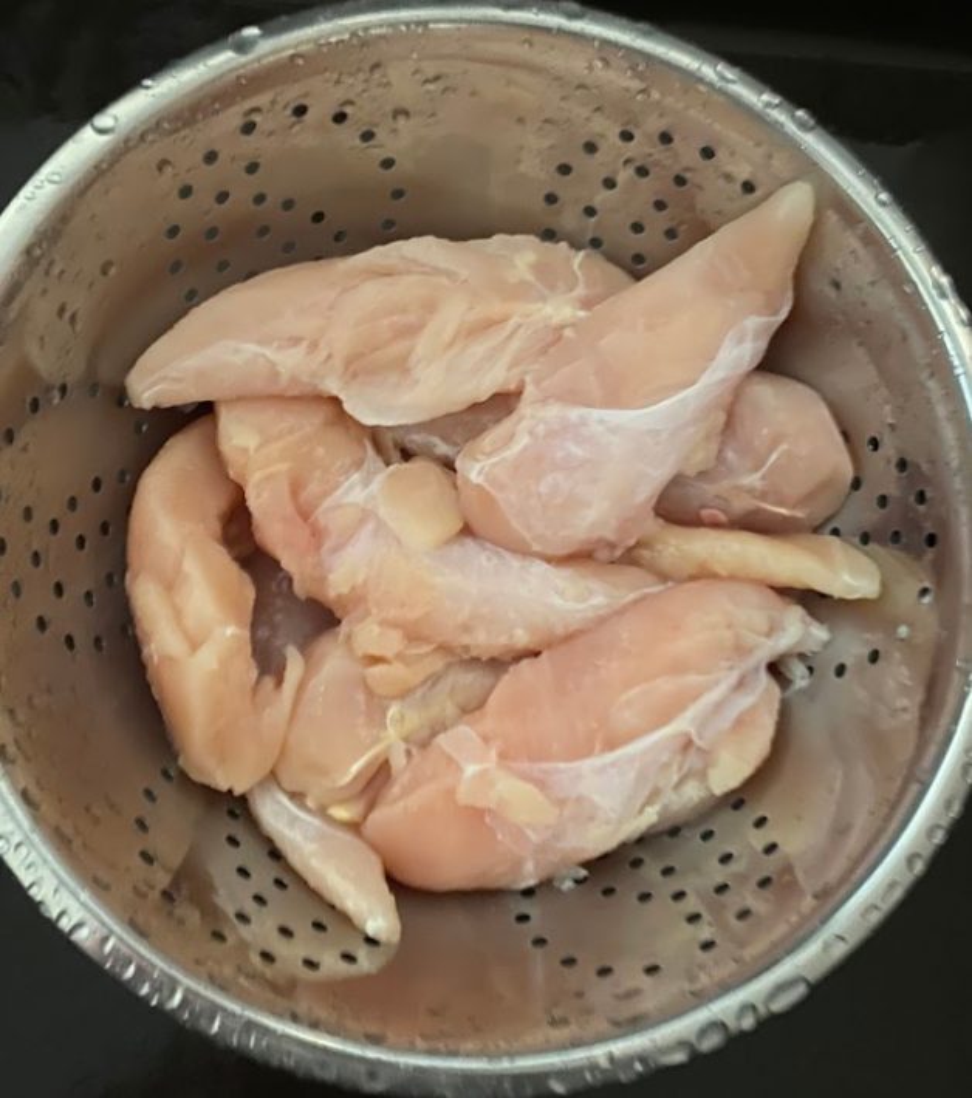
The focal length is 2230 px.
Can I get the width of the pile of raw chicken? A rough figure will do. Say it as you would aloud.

six inches

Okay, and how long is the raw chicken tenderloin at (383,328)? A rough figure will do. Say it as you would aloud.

five inches

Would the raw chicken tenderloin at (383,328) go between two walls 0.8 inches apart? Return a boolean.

false

